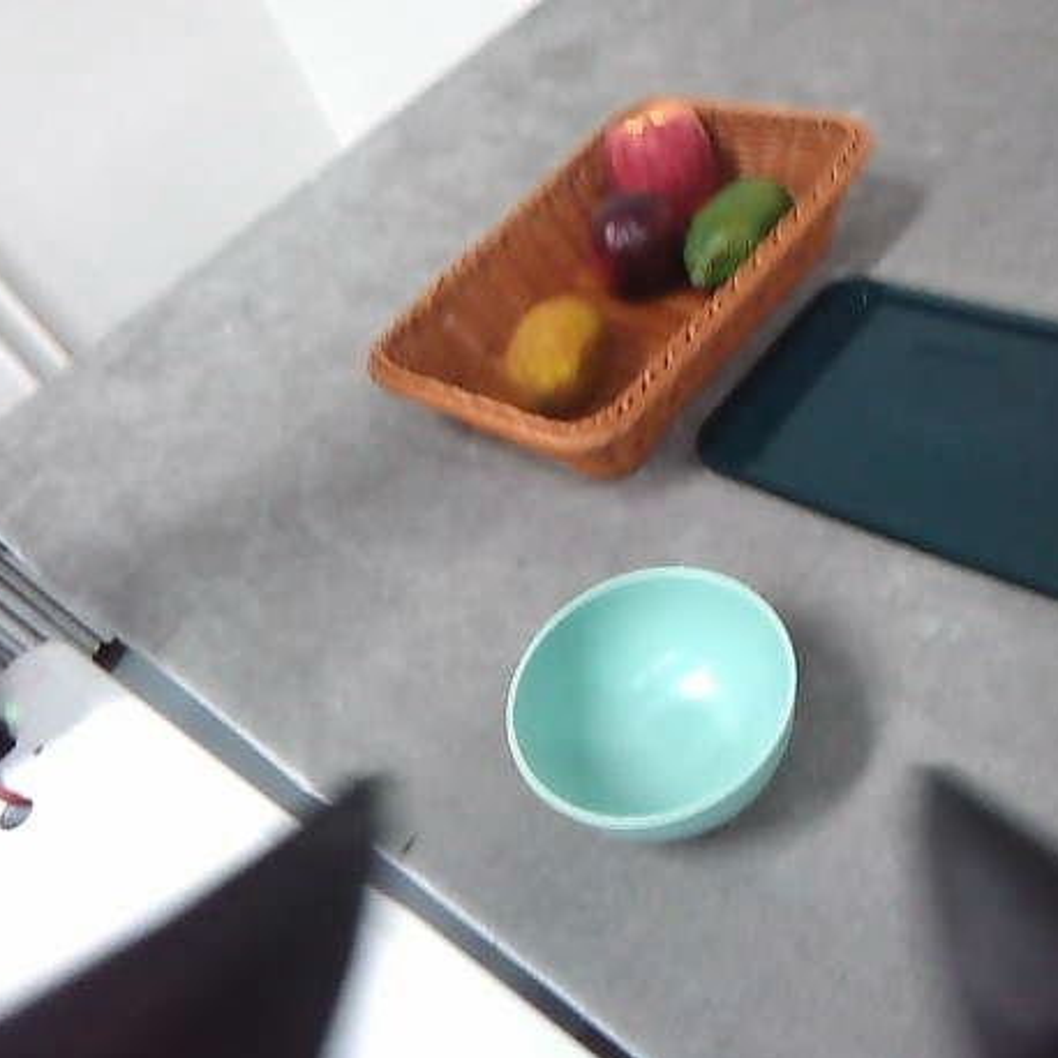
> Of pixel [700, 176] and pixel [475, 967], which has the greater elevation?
It's pixel [700, 176].
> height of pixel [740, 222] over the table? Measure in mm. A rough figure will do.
It's 58 millimetres up.
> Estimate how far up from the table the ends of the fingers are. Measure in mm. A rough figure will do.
I'd estimate 288 millimetres.
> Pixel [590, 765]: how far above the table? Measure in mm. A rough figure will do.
It's 21 millimetres up.
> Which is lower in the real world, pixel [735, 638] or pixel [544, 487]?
It's pixel [544, 487].
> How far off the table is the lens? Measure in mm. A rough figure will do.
The camera is at 398 millimetres.
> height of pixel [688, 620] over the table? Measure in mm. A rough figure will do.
It's 35 millimetres up.
